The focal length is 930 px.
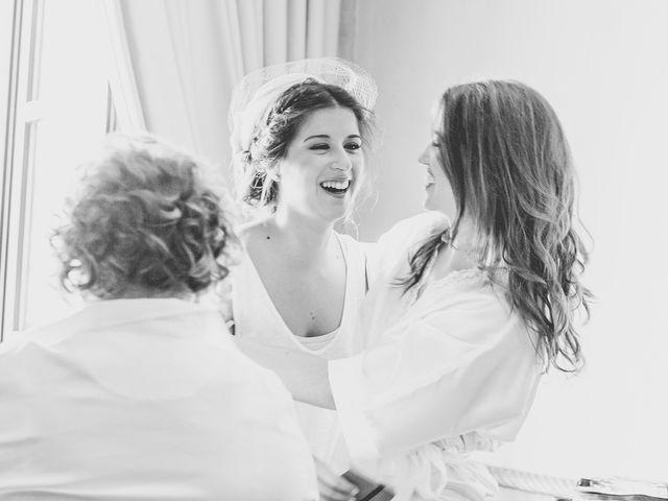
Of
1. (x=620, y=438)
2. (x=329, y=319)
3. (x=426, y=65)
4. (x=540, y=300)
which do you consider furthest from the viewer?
(x=426, y=65)

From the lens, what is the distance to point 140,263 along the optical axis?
41.8 inches

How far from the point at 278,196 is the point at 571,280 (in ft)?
2.26

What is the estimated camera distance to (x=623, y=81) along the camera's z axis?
235 centimetres

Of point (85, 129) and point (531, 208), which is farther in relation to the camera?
point (85, 129)

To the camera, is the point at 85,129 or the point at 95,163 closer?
the point at 95,163

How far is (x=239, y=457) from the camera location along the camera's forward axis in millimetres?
1013

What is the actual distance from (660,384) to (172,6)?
1.56 metres

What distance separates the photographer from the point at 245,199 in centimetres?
207

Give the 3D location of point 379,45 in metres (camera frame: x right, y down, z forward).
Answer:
(0.15, -0.66, 2.99)

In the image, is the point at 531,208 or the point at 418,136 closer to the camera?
the point at 531,208

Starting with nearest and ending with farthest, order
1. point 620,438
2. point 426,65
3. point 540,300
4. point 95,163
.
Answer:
point 95,163 → point 540,300 → point 620,438 → point 426,65

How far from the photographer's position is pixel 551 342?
59.2 inches

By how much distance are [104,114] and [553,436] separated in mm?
1465

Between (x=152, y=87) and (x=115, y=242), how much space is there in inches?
55.7

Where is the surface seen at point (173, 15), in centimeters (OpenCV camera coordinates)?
(-42, -62, 247)

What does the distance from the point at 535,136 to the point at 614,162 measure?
88cm

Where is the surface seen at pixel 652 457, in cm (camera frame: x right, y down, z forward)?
(76, 49, 222)

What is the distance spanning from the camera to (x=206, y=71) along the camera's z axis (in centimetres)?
257

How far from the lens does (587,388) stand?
93.5 inches

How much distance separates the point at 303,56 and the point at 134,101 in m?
0.70

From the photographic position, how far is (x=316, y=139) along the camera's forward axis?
193cm

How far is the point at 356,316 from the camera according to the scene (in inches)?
76.2
